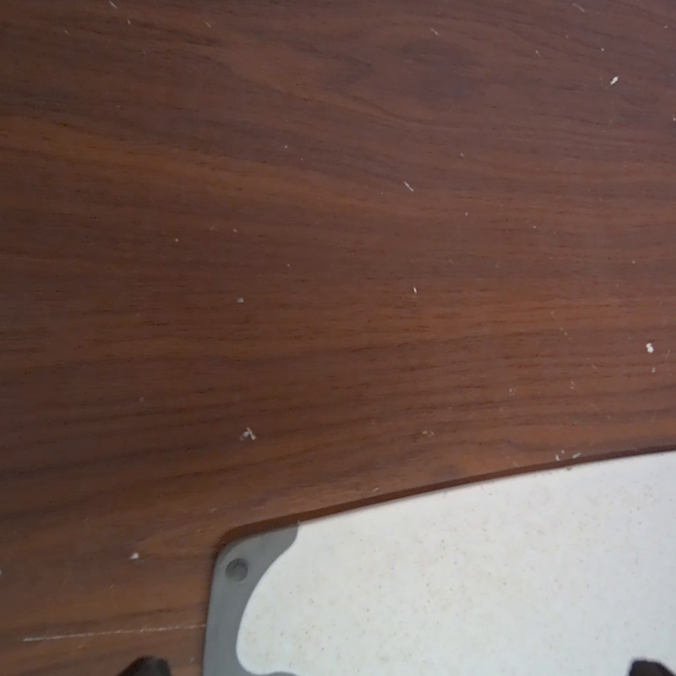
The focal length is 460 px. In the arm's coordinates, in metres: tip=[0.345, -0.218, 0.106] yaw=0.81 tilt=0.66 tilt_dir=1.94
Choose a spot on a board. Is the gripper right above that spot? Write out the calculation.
Board: at (450, 639)
Where the gripper would land: (326, 567)
Offset right in the picture ≈ 0.052 m
Offset up in the picture ≈ -0.031 m
Picture right, in the arm's axes = (cos(yaw), sin(yaw)) = (cos(0.81), sin(0.81)) = (0.689, 0.724)
Picture up, in the arm's axes = (-sin(yaw), cos(yaw)) = (-0.724, 0.689)
Move = offset right × picture right + offset up × picture up = 0.052 × (0.689, 0.724) + (-0.031) × (-0.724, 0.689) = (0.058, 0.016) m
New position = tip + move = (0.345, -0.218) + (0.058, 0.016) = (0.403, -0.202) m
Length of the move = √(0.058² + 0.016²) = 0.060 m
Lined up (within 0.02 m)? 0.060 ≥ 0.02, so no
